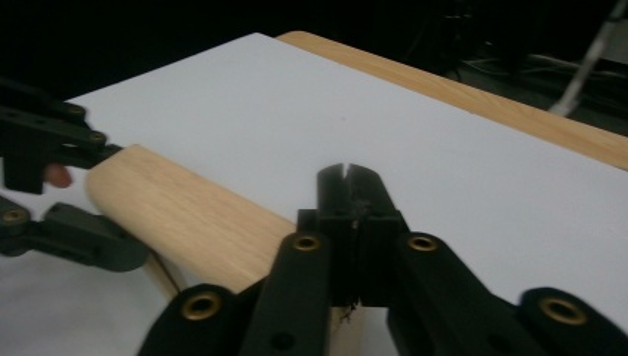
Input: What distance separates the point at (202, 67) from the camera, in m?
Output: 0.480 metres
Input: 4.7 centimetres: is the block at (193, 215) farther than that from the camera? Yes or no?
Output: yes
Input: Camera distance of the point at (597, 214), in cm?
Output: 25.7 centimetres
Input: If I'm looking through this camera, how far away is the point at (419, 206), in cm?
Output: 27.0 centimetres
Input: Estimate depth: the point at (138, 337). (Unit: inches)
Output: 7.9 inches
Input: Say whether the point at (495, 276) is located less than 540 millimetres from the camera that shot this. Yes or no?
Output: yes
